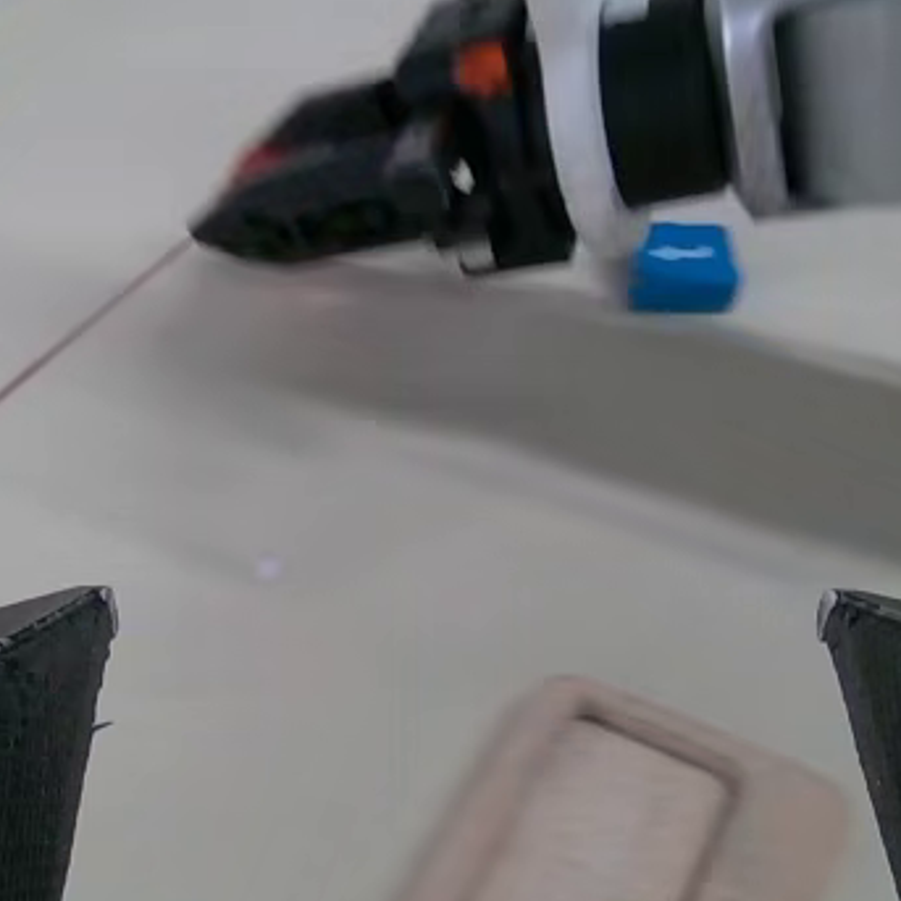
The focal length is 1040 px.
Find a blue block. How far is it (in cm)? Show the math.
Location: (681, 266)
Edges: (629, 269), (736, 269)
Size in the image = 736 - 629 = 107 px
True size ≈ 2.8 cm
Depth = focal length * true size / size in the image = 1040 * 2.8 / 107 = 27.2 cm
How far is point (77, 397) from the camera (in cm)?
26.3
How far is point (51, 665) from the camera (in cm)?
8.5
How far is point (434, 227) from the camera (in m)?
0.24
